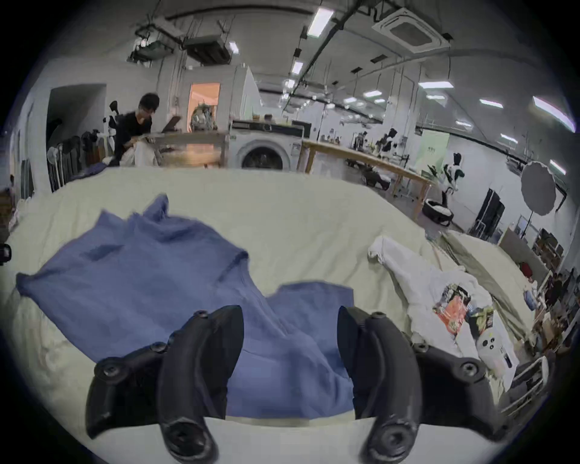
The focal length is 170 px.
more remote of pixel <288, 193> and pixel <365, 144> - Pixel <365, 144>.
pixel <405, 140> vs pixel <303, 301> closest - Pixel <303, 301>.
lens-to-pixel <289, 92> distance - 6.03 meters.
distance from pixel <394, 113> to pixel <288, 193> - 6.77 meters.
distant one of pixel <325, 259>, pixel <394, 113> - Pixel <394, 113>.
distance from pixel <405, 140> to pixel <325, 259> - 7.04 meters.
